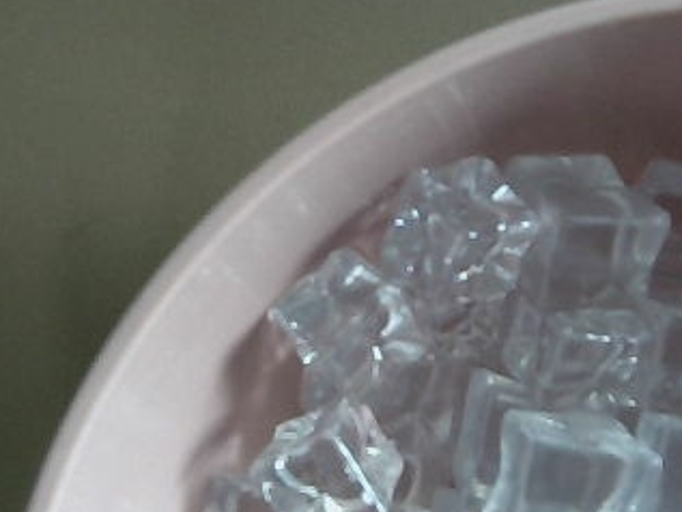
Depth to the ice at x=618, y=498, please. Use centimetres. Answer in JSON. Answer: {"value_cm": 16.8}
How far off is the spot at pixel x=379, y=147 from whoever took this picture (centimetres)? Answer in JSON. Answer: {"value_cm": 14.2}
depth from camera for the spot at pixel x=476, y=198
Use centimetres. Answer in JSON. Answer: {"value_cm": 17.0}
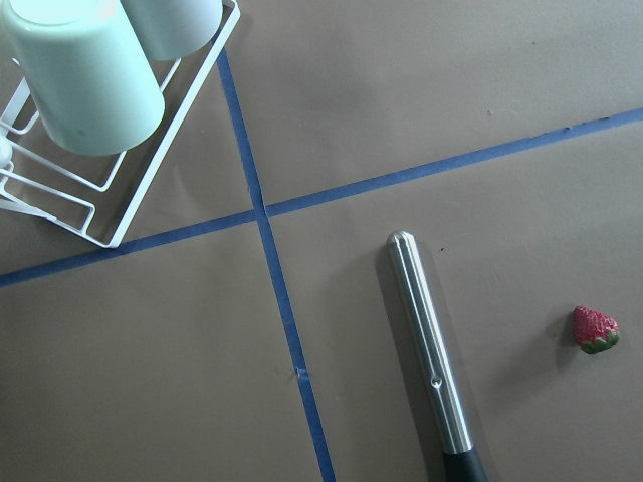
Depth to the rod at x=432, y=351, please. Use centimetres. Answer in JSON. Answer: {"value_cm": 35.8}
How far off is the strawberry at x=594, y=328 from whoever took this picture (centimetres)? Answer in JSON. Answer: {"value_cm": 35.1}
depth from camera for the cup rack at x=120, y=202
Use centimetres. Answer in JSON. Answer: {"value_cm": 38.3}
